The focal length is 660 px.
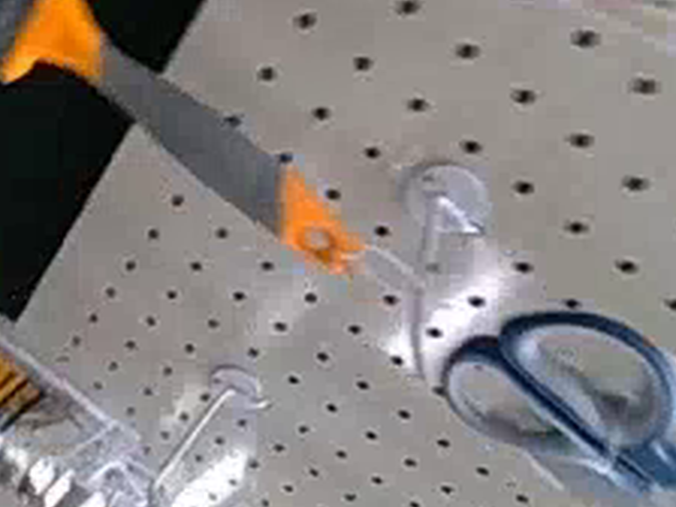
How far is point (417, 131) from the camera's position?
287 millimetres

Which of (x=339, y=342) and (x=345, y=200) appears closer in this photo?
(x=345, y=200)

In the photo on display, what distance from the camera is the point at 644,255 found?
0.303 meters

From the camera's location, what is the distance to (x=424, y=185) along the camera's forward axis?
11.72 inches

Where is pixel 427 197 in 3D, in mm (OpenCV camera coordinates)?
(38, -25, 301)

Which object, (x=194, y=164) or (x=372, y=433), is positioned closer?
(x=194, y=164)

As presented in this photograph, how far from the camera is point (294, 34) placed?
0.271 meters

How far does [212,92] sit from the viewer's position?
11.49 inches

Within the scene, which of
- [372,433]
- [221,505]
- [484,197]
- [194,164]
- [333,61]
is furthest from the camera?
[221,505]

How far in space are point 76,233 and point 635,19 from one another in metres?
0.293

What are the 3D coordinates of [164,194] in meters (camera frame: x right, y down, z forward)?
(-0.090, -0.031, 0.330)

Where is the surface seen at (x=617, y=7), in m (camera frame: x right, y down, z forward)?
(0.067, -0.061, 0.172)

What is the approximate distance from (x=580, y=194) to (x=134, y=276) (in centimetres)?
23.2

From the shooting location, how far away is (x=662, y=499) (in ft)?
0.850

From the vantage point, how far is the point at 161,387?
0.418 meters

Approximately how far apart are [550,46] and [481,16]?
0.092 ft

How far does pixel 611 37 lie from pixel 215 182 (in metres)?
0.154

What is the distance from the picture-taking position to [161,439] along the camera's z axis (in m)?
0.450

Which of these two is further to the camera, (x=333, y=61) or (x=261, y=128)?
(x=261, y=128)

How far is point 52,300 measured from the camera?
394mm

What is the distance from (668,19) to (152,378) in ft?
1.127

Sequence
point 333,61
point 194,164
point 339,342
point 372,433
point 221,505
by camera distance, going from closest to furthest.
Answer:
point 194,164 → point 333,61 → point 339,342 → point 372,433 → point 221,505

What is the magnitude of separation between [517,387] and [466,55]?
12.8 centimetres
